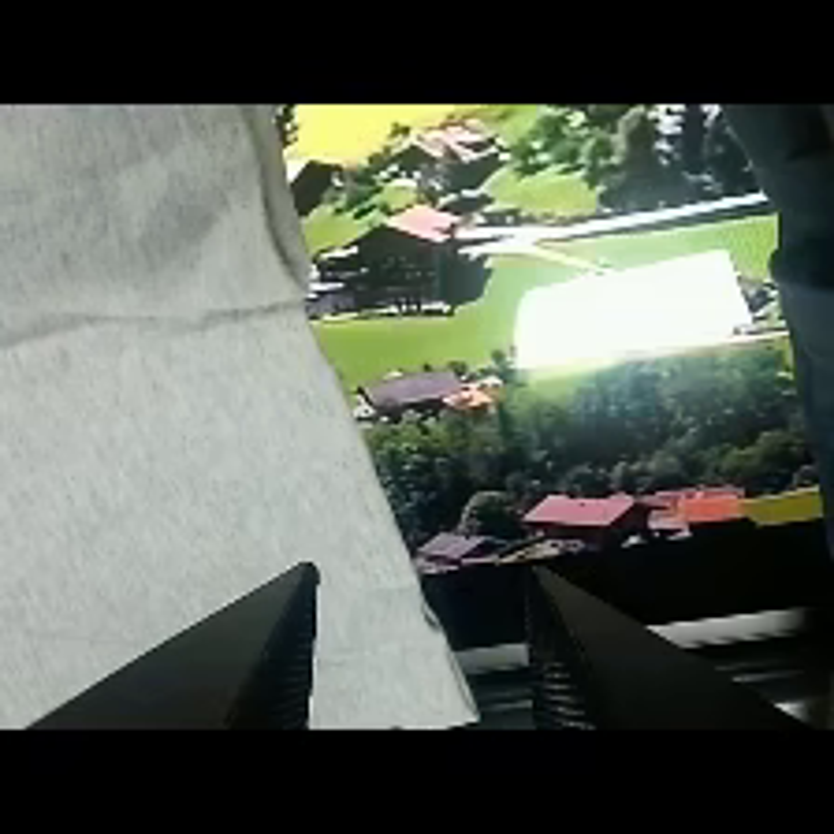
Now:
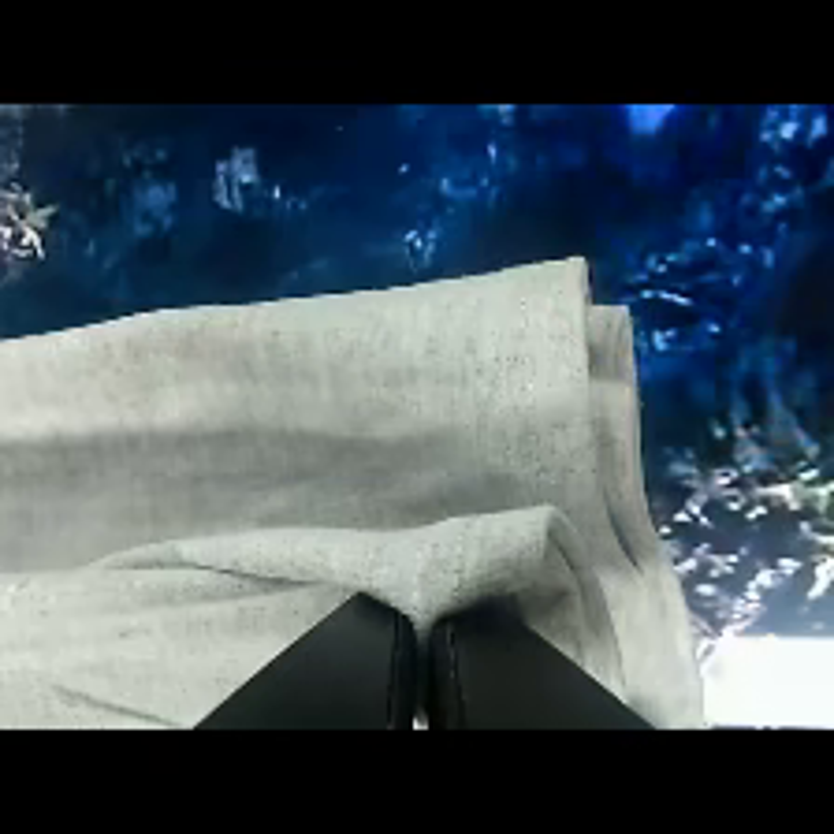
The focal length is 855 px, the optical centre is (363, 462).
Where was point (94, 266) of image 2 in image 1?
out of view
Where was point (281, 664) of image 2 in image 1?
on the gripper
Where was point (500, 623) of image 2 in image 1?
on the gripper
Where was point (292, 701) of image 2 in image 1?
on the gripper
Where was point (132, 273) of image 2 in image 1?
out of view
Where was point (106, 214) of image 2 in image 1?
out of view
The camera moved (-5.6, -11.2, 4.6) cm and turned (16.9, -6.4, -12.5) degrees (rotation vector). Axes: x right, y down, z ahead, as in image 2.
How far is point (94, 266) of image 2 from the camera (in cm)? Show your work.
Match in image 1: out of view, so can't triangulate
Depth ≈ 25.5 cm
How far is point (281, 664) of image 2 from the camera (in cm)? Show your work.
Match in image 1: it moves with the camera, so can't triangulate
Depth ≈ 11.8 cm
